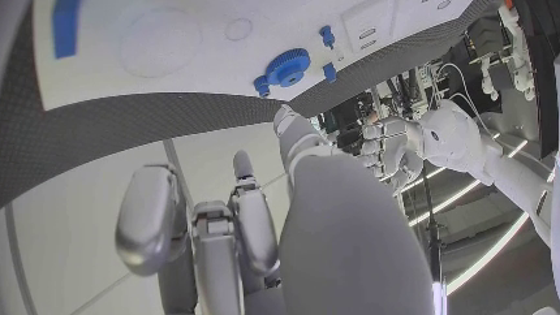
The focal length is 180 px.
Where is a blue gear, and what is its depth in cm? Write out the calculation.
Pixel: (284, 70)
Endpoints: (268, 78), (309, 58)
Size in the image = sqrt((309 - 268)**2 + (78 - 58)**2) = 46 px
Real size ~ 5.7 cm
Depth = focal length * real size / size in the image = 180 * 5.7 / 46 = 22.3 cm
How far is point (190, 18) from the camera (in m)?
0.088
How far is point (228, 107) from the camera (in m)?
0.298
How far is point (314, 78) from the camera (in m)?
0.322
